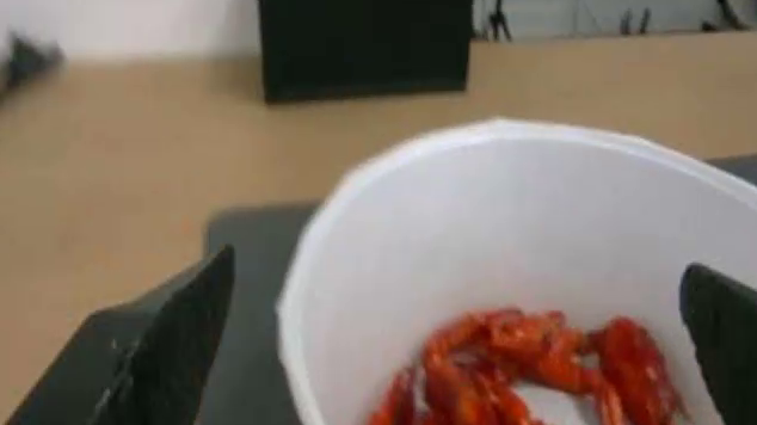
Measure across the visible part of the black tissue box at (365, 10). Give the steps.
Actual size ≈ 19.8 cm
Edges: (259, 17), (471, 5)
Size in the image = √((471 − 259)² + (17 − 5)²) = 212 px
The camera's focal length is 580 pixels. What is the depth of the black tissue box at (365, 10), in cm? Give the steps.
Distance from the camera = focal length × actual size / size in the image = 580 × 19.8 / 212 = 54.2 cm
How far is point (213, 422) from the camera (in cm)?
30.3
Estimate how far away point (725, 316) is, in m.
0.111
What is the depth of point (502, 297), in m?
0.323
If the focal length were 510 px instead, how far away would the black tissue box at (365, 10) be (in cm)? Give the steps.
Distance from the camera = focal length × actual size / size in the image = 510 × 19.8 / 212 = 47.6 cm
